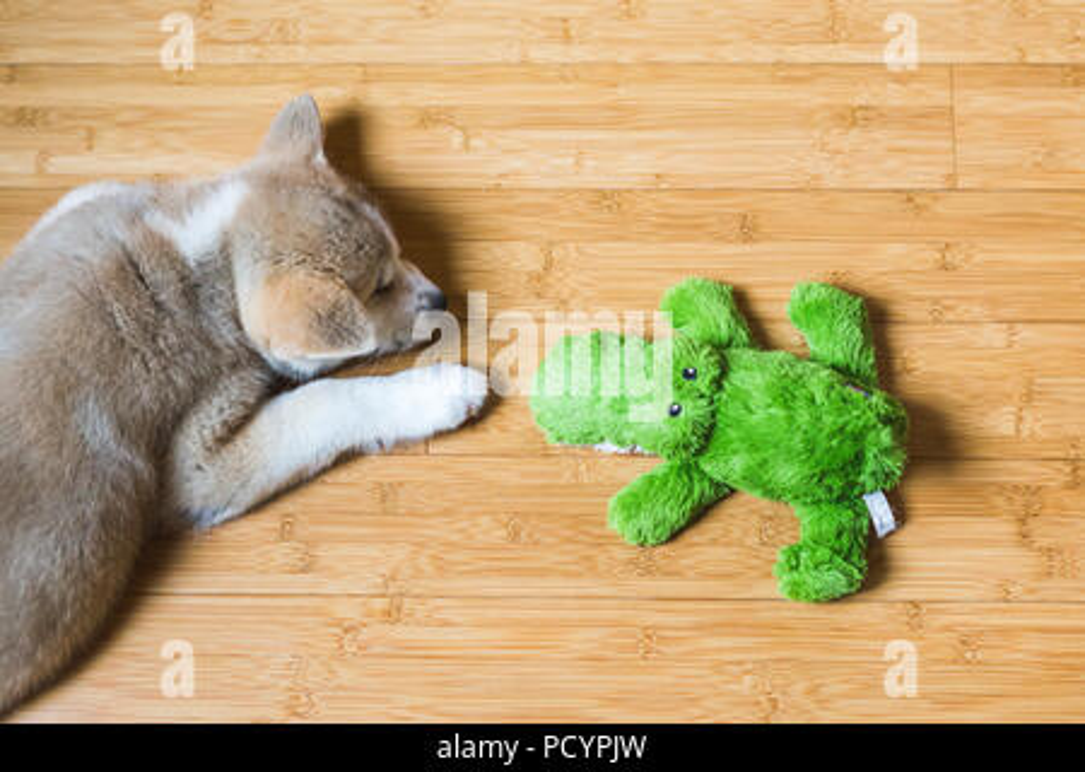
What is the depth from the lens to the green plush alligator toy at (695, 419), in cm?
93.4
